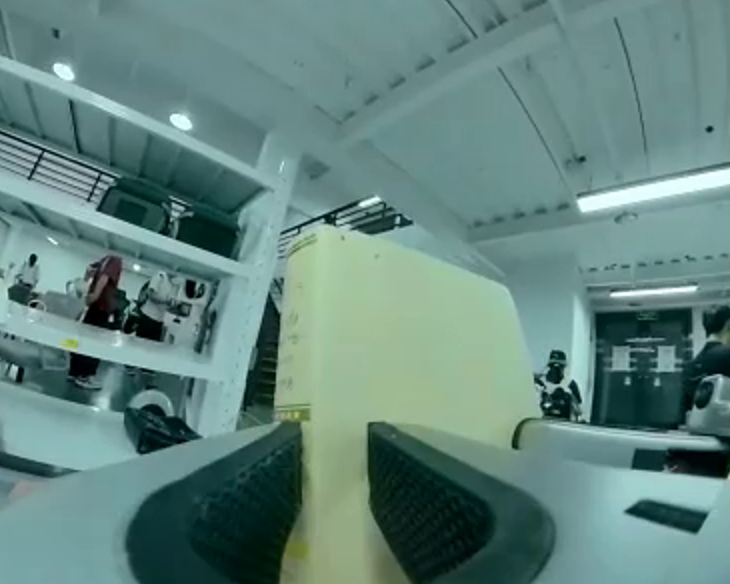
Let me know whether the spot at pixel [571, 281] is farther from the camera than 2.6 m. yes
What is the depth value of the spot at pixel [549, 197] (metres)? 2.44 m
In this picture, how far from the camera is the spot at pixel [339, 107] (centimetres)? 188 cm
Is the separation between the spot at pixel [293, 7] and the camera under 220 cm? yes
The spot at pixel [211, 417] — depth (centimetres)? 126 cm
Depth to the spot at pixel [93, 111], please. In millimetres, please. 714 mm
